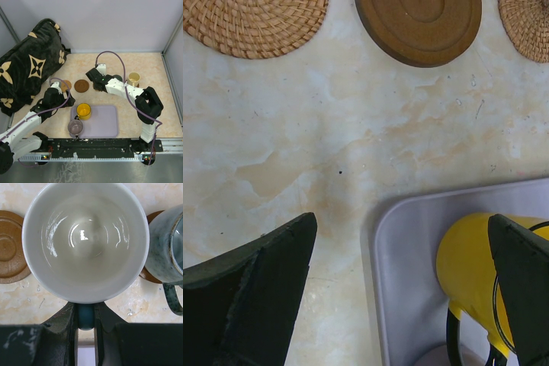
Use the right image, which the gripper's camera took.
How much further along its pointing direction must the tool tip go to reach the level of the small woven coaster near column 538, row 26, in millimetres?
218

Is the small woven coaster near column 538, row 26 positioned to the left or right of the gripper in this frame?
right

